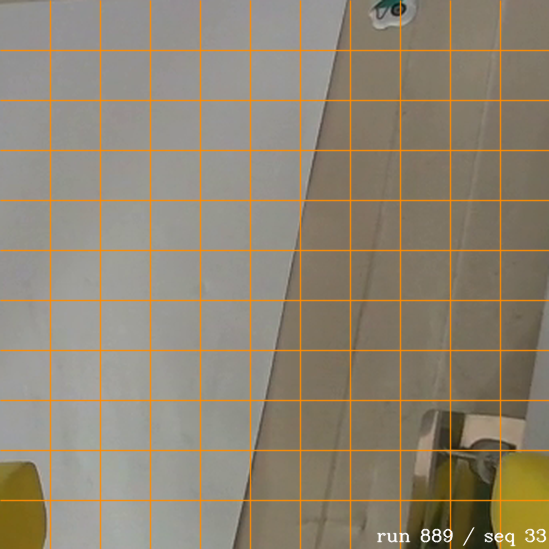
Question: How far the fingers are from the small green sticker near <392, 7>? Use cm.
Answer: roughly 12.0cm

